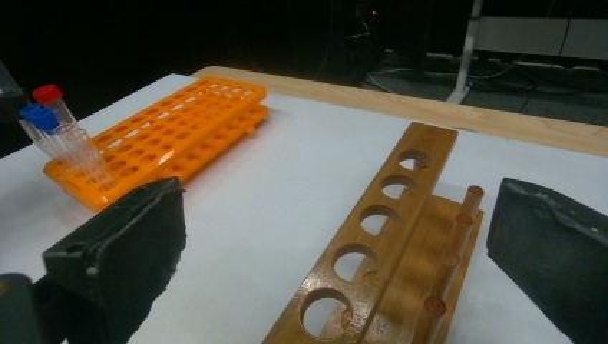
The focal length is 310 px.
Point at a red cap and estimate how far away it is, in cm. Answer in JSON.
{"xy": [48, 93], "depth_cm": 29.5}
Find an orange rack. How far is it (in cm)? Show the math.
Position in the image: (161, 145)
Opposite edges: (73, 196), (264, 91)
Size in the image = √((264 - 73)² + (196 - 91)²) = 218 px
Physical size ≈ 23.9 cm
Depth = focal length · physical size / size in the image = 310 · 23.9 / 218 = 34.0 cm
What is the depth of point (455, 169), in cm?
31.8
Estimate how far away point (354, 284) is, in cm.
14.5
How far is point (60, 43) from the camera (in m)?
0.916
